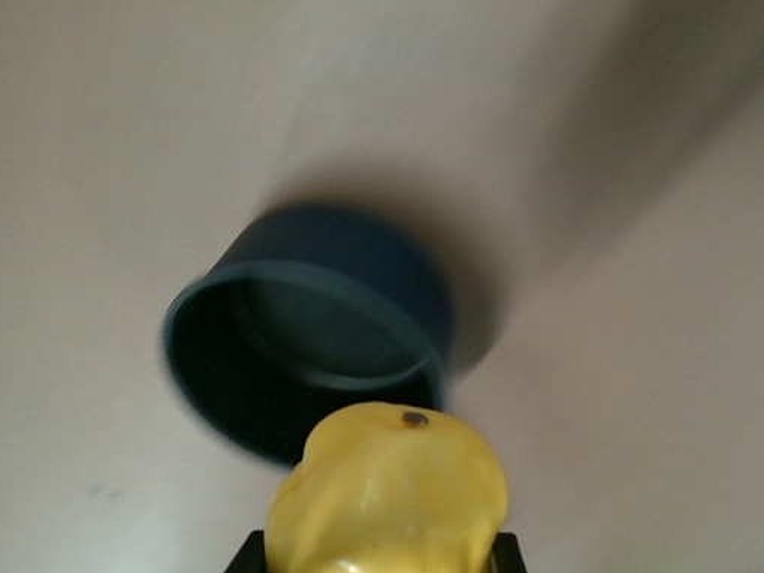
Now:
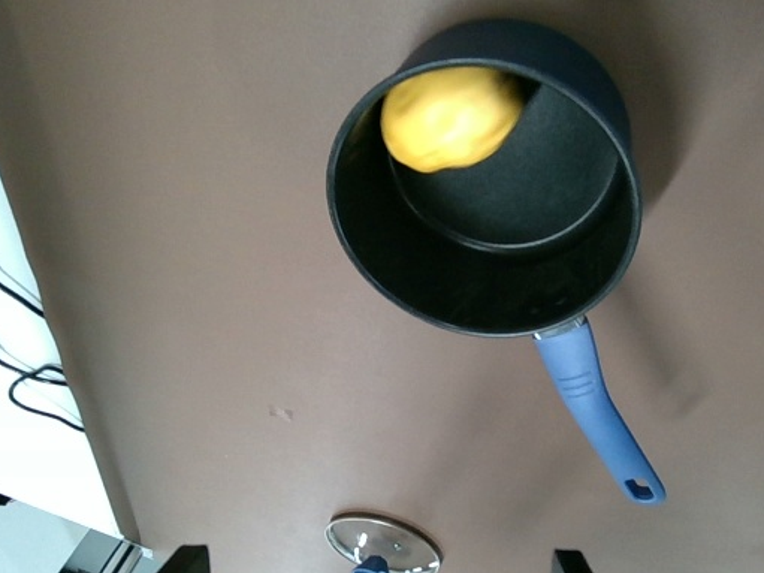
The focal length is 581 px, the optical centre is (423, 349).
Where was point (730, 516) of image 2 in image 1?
out of view
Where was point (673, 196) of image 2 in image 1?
[490, 365]
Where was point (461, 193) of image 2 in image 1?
[303, 333]
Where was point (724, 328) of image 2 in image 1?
[529, 468]
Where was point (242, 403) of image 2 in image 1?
[61, 479]
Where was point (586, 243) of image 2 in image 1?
[413, 394]
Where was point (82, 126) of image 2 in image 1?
out of view
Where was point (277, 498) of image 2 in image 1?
[93, 570]
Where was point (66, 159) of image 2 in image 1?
out of view
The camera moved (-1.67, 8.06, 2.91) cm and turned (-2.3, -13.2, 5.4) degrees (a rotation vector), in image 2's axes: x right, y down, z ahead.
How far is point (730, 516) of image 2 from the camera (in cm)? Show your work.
Match in image 1: out of view, so can't triangulate
Estimated depth ≈ 57.2 cm
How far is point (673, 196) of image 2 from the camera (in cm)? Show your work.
Match in image 1: (490, 365)
Lens distortion: small
With the camera's turn undone = (490, 365) rotated by (2.3, 13.2, -5.4) degrees = (632, 329)
Parallax in y = 329 - 196 = 133 px
Pixels from centre = 329 - 349 = -20 px
Depth = (focal length × move down - pixels from centre × move ahead) / parallax = (581 × 8.06 - (-20) × 2.91) / 133 = (4682.86 - (-58.2)) / 133 = 4741.06 / 133 = 35.6 cm
